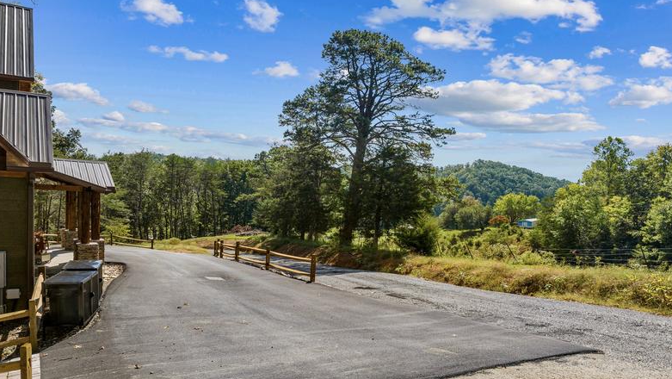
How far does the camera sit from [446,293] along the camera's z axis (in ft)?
50.0

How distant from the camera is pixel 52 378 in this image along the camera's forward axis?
667cm

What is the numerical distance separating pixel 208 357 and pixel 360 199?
20487 millimetres

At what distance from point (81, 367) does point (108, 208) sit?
55158 millimetres

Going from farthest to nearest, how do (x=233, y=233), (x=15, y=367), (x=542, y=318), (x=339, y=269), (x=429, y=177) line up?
(x=233, y=233), (x=429, y=177), (x=339, y=269), (x=542, y=318), (x=15, y=367)

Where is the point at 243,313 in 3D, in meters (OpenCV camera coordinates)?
(-2.25, 3.00, 11.15)

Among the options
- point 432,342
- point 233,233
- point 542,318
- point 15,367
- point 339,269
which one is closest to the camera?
point 15,367

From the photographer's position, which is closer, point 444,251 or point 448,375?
point 448,375

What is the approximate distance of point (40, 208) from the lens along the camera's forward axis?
147 ft

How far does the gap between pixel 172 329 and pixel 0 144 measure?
558 cm

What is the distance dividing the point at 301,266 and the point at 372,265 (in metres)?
3.79

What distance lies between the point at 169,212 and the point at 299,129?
5431 centimetres

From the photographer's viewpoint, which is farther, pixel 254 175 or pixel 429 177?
pixel 254 175

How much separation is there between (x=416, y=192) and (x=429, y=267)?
7327 mm

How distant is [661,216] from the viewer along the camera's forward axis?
38615 mm

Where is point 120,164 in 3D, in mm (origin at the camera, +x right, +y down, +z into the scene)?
(-32211, -3795, 68712)

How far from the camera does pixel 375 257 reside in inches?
960

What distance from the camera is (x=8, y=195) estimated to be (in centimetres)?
1056

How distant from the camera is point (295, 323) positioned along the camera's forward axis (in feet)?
34.2

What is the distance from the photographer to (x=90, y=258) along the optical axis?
57.7 feet

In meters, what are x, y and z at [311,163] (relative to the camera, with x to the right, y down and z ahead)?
(-1.72, -1.88, 32.93)

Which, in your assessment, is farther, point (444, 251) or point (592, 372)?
point (444, 251)

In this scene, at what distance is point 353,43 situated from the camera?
28.6m
